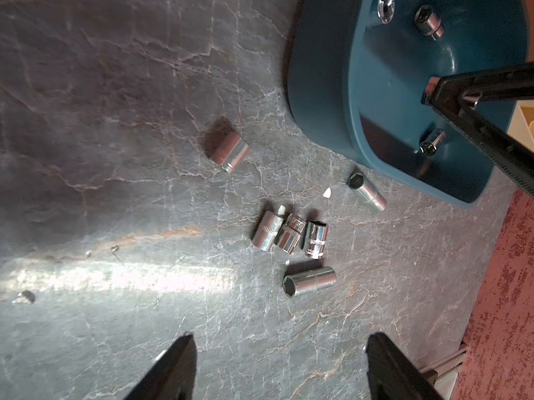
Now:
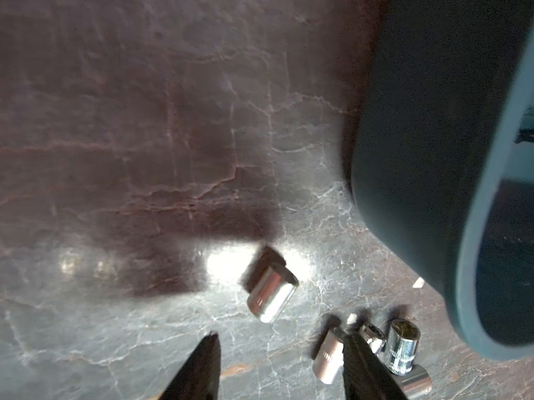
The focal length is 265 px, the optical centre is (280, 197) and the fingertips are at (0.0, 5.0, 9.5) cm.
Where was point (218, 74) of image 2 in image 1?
out of view
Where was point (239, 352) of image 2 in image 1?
[195, 214]
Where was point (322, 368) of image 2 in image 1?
[260, 238]
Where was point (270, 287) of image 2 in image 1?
[229, 146]
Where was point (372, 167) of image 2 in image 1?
[300, 62]
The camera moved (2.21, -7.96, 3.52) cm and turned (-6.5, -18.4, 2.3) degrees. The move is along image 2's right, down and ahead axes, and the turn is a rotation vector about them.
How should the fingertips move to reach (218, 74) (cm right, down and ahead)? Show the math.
Same point in image 1: out of view, so can't triangulate
Estimated depth: about 9.0 cm
Right of the camera: about -2.1 cm
Down from the camera: about -3.9 cm
From the fingertips = (right, down, depth) - fingertips = (-2.1, -3.9, 9.0) - (0.0, 5.0, 9.5) = (-2.1, -8.9, -0.5) cm
Is that point where the fingertips would close? no
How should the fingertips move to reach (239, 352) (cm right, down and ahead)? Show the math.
Same point in image 1: (195, 214)
Lens distortion: small
With the camera's turn undone = (195, 214) rotated by (6.5, 18.4, -2.3) degrees = (283, 185)
Parallax in y = 185 - 352 = -167 px
Pixels from centre = 185 - 197 = -12 px
Depth = (focal length * move down - pixels from centre * move ahead) / parallax = (265 * (-7.96) - (-12) * 3.52) / (-167) = (-2109.4 - (-42.24)) / (-167) = -2067.16 / (-167) = 12.4 cm
Right of the camera: about -2.0 cm
Down from the camera: about 6.8 cm
From the fingertips = (right, down, depth) - fingertips = (-2.0, 6.8, 12.4) - (0.0, 5.0, 9.5) = (-2.0, 1.8, 2.9) cm
Is that point where the fingertips would close? no
